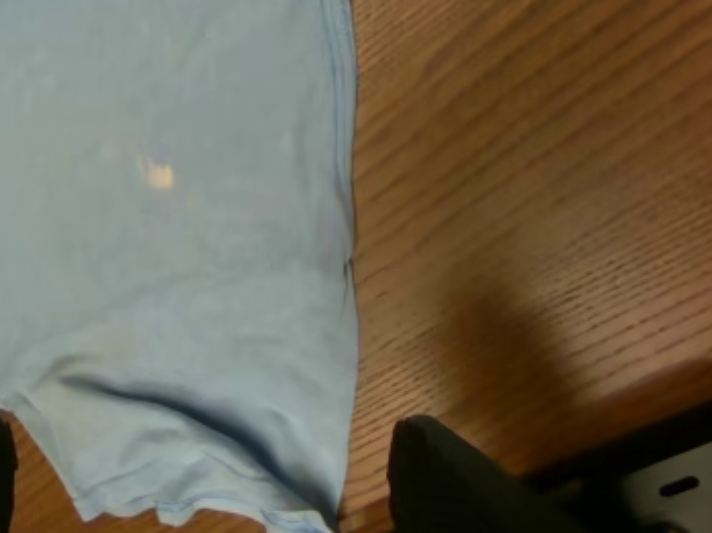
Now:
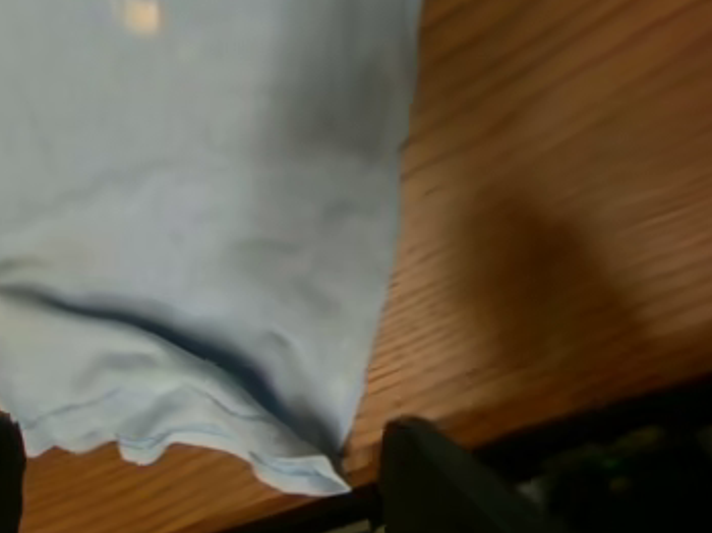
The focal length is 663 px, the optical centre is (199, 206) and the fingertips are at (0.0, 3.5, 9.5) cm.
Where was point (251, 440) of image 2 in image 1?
[258, 498]
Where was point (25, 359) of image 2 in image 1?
[82, 436]
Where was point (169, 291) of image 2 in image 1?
[192, 378]
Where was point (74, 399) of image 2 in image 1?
[120, 470]
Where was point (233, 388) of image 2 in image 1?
[241, 454]
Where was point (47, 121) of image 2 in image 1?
[96, 251]
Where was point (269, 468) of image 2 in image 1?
[278, 527]
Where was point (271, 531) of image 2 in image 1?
out of view
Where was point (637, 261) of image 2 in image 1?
[551, 343]
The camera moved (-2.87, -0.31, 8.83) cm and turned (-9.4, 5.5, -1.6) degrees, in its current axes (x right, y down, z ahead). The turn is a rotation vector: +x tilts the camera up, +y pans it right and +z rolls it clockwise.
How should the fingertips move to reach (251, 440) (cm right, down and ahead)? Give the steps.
Match in image 1: (258, 498)
Lens distortion: small
With the camera's turn undone = (258, 498) rotated by (9.4, -5.5, 1.6) degrees = (186, 376)
Disparity in x = 186 - 251 = -65 px
Pixels from centre = 186 - 199 = -13 px
Depth = (focal length × move right - pixels from centre × move ahead) / disparity = (663 × (-2.87) - (-13) × 8.83) / (-65) = (-1902.81 - (-114.79)) / (-65) = -1788.02 / (-65) = 27.5 cm
Right of the camera = (x - centre x) × depth / focal length = (251 - 199) × 27.5 / 663 = 2.2 cm
Down from the camera = (y - centre y) × depth / focal length = (440 - 206) × 27.5 / 663 = 9.7 cm
Offset = (right, down, depth) - fingertips = (2.2, 9.7, 27.5) - (0.0, 3.5, 9.5) = (2.2, 6.2, 18.0) cm
If I closed now, would that point be between the fingertips? no
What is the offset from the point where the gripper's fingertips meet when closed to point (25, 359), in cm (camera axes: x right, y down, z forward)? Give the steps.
Match in image 1: (82, 436)
Lens distortion: small
With the camera's turn undone = (82, 436) rotated by (9.4, -5.5, 1.6) degrees = (16, 319)
Disparity in y = 319 - 359 = -40 px
Pixels from centre = 319 - 206 = 113 px
Depth = (focal length × move down - pixels from centre × move ahead) / disparity = (663 × (-0.31) - 113 × 8.83) / (-40) = (-205.53 - 997.79) / (-40) = -1203.32 / (-40) = 30.1 cm
Right of the camera = (x - centre x) × depth / focal length = (25 - 199) × 30.1 / 663 = -7.9 cm
Down from the camera = (y - centre y) × depth / focal length = (359 - 206) × 30.1 / 663 = 6.9 cm
Offset = (right, down, depth) - fingertips = (-7.9, 6.9, 30.1) - (0.0, 3.5, 9.5) = (-7.9, 3.4, 20.6) cm
If I closed now, would that point be between the fingertips? no
